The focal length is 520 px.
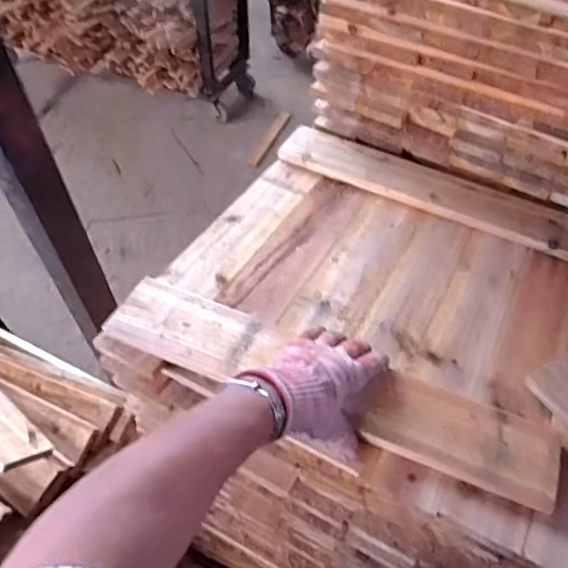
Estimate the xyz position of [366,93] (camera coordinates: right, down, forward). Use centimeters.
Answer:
(13.1, -29.9, 79.2)

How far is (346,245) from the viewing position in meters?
0.716

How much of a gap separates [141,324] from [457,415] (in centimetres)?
35.7

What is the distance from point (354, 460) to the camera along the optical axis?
52.1 centimetres

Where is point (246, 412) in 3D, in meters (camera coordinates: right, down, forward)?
(-0.025, 0.096, 0.408)

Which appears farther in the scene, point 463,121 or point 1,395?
point 1,395

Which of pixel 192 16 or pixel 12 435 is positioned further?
pixel 192 16

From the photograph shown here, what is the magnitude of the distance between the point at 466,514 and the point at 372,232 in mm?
384

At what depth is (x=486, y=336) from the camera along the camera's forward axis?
61.9cm

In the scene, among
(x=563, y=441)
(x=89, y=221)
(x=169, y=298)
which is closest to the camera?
(x=563, y=441)

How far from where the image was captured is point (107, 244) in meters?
2.312

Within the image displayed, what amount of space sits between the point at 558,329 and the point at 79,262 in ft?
2.052

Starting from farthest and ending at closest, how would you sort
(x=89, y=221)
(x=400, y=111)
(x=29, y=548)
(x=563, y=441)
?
1. (x=89, y=221)
2. (x=400, y=111)
3. (x=563, y=441)
4. (x=29, y=548)

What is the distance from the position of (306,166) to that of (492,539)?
0.567 metres

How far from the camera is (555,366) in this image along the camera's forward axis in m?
0.569

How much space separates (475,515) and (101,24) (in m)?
2.758

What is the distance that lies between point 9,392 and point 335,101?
2.511 ft

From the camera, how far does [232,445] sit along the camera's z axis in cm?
39.3

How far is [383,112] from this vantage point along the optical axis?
0.797 metres

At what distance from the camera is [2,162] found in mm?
617

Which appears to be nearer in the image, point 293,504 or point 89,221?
point 293,504

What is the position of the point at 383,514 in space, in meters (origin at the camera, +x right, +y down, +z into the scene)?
(0.116, 0.261, 0.603)

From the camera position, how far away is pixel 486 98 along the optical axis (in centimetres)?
69.9
